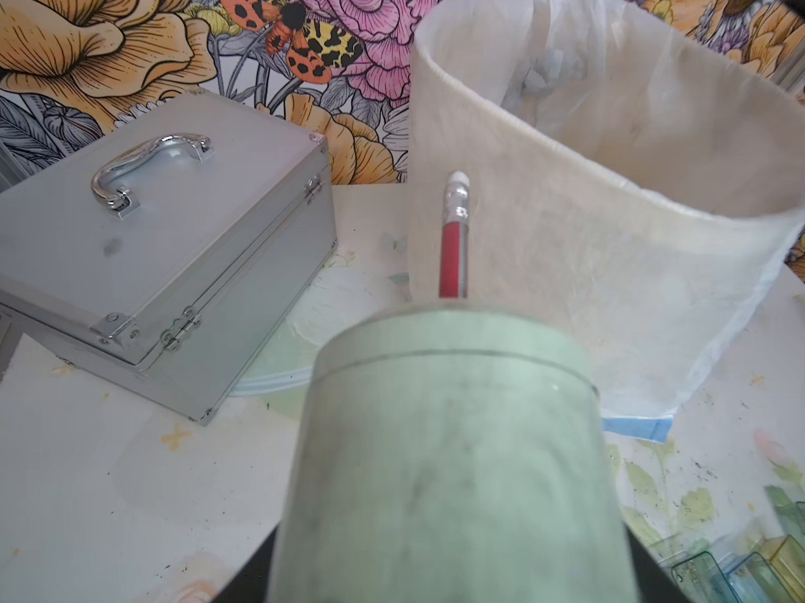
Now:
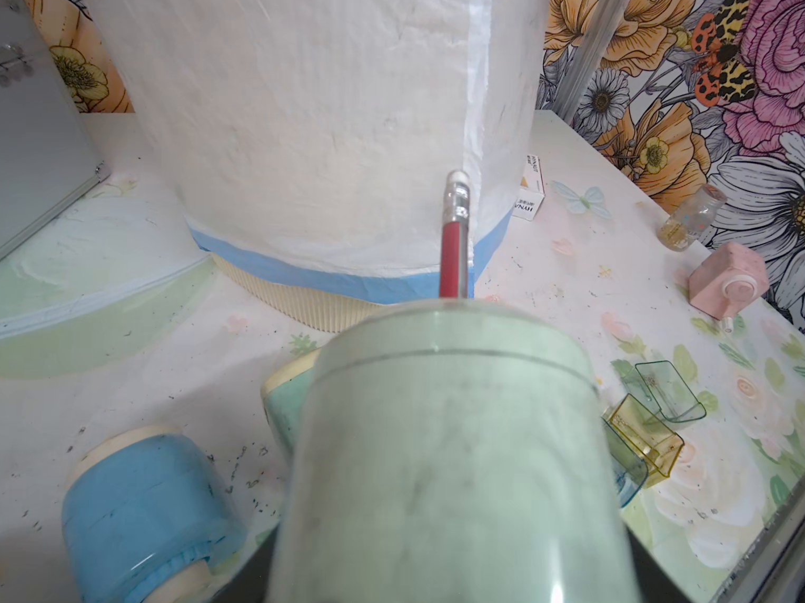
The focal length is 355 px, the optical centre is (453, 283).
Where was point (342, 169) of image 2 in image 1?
[600, 356]
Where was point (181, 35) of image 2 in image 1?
[512, 265]
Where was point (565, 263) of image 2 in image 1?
[714, 364]
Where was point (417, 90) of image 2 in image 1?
[690, 328]
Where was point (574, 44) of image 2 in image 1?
hidden
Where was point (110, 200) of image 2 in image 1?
[340, 270]
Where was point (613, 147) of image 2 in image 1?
hidden
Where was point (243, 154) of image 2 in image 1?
hidden
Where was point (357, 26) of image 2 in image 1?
[667, 301]
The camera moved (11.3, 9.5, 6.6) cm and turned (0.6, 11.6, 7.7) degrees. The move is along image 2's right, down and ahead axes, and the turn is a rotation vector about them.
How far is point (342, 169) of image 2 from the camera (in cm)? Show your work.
Same point in image 1: (600, 356)
Lens distortion: small
Without the rotation = (600, 356) rotated by (-0.6, -11.6, -7.7) degrees = (530, 341)
Parallax in x = 530 − 342 = 188 px
Pixels from centre = 530 − 453 = 77 px
Depth = (focal length × move right − pixels from centre × move ahead) / parallax = (355 × 11.3 − 77 × 6.6) / 188 = (4011.5 − 508.2) / 188 = 3503.3 / 188 = 18.6 cm
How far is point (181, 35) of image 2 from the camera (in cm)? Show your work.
Same point in image 1: (512, 265)
Lens distortion: small, but non-square pixels can throw off triangulation
Depth ≈ 16.1 cm
